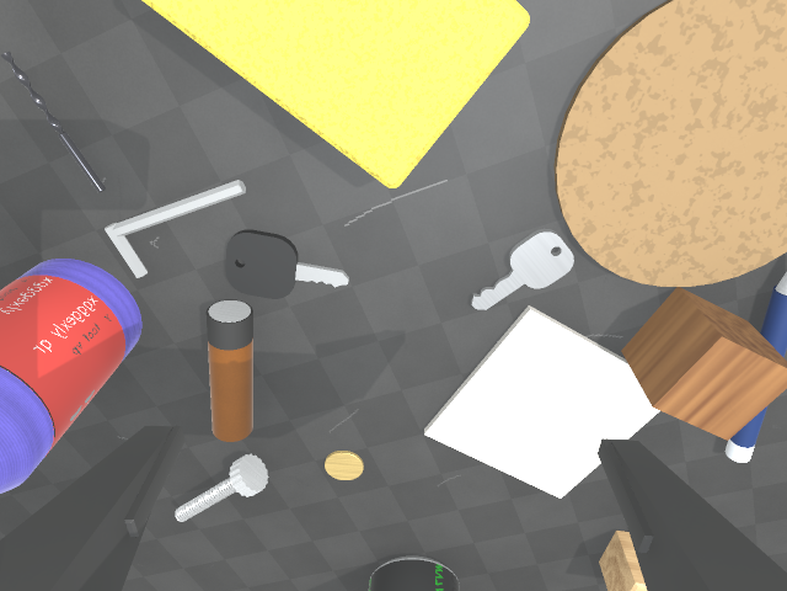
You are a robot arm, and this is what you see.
**Question:** How far must the fingertips go to be at the cube at column 705, row 365?
A: 13 centimetres
B: 26 centimetres
C: 6 centimetres
D: 3 centimetres
**Answer:** A

**Question:** Is the tool tip left of the hex key at column 164, row 216?
A: Yes
B: No
**Answer:** B

**Question:** How distant is the coaster at column 681, row 144 from the gripper fingertips?
A: 30 centimetres
B: 14 centimetres
**Answer:** B

**Question:** Relative to where the hand is now, is point column 309, row 64 left or right?
A: left
B: right
**Answer:** A

**Question:** Please give the horizontal and the vertical move that line up the jaws with the coin at column 343, row 464.
A: 3 centimetres left, then 11 centimetres down
B: 3 centimetres left, then 11 centimetres up
C: 3 centimetres right, then 11 centimetres up
D: 3 centimetres right, then 11 centimetres down
**Answer:** A

**Question:** Which way should I jog the tool to line it up with the key at column 272, row 266, left or right?
A: left
B: right
**Answer:** A

**Question:** Relative to my fingertips, how far to the side is the key at column 529, row 267?
A: 5 centimetres right
B: 5 centimetres left
**Answer:** A

**Question:** To get my fingers lined up with the tile at column 542, row 405, which way and how far do I move sideways?
A: 7 centimetres left
B: 7 centimetres right
**Answer:** B

